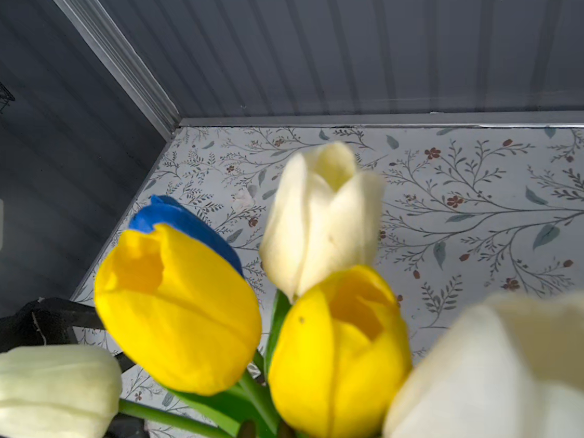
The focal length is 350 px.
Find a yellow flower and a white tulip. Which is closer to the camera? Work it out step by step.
Yellow flower: at (178, 308), depth ≈ 8.1 cm
White tulip: at (43, 395), depth ≈ 11.0 cm
Compare the depths: 8.1 < 11.0
Closer: yellow flower
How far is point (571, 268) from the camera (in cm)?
31.7
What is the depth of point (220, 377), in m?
0.087
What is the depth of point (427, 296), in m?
0.360
